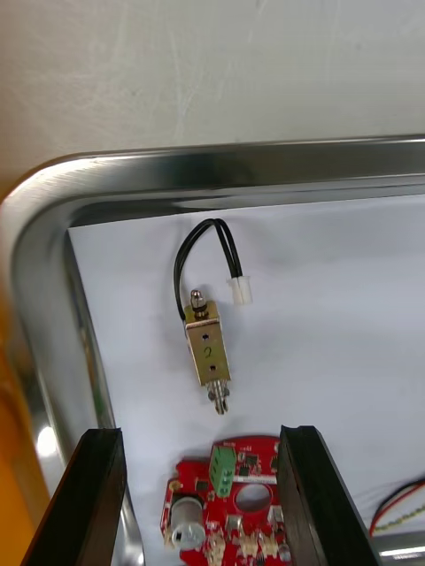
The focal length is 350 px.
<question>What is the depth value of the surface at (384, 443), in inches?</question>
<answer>I'd say 7 inches.</answer>
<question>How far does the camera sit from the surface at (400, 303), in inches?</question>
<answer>Depth: 6 inches.</answer>
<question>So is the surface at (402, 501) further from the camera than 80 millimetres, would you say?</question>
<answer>yes</answer>
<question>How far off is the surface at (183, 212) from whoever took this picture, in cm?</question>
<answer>Roughly 13 centimetres.</answer>
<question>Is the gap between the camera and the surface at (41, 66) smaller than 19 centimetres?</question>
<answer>yes</answer>
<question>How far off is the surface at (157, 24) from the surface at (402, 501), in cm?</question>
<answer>They're about 27 centimetres apart.</answer>
